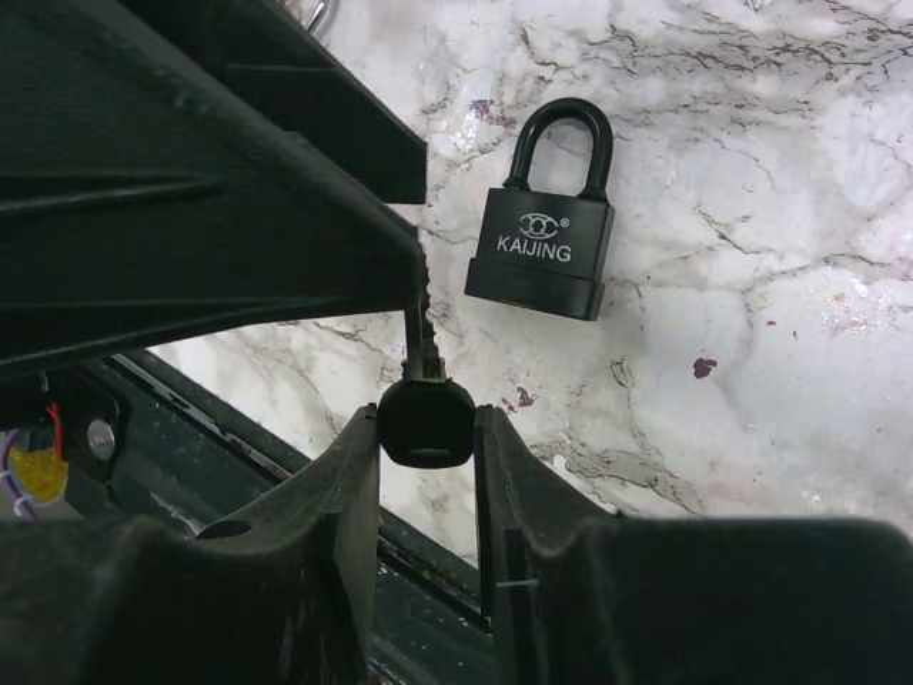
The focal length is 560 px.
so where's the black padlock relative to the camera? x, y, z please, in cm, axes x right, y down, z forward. (3.3, -4.2, 22.5)
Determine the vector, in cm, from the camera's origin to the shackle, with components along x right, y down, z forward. (4.4, -9.8, 22.9)
